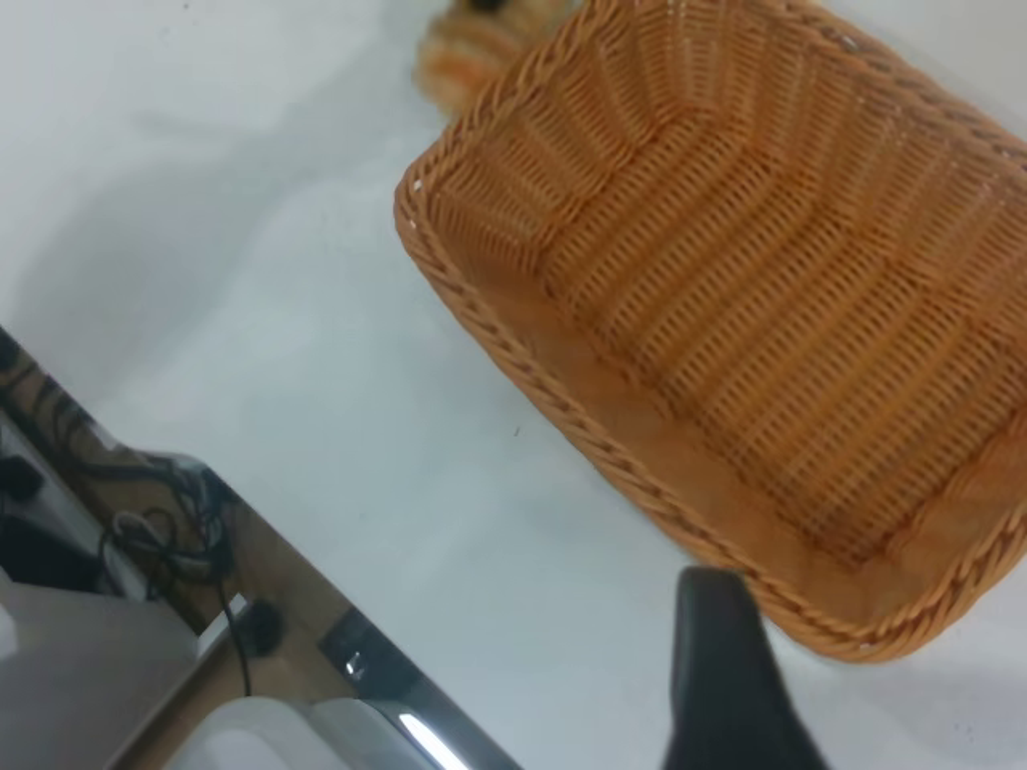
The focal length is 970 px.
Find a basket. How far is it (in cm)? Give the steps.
Position in the image: (530, 345)
Edge pixels: (606, 479), (959, 99)
Apparent size = sqrt((959 - 606)^2 + (479 - 99)^2) = 519 px
Actual size ≈ 21.1 cm
Depth = focal length * actual size / apparent size = 970 * 21.1 / 519 = 39.4 cm
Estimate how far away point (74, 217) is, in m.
0.614
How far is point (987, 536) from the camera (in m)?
0.344
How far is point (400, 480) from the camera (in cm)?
50.9
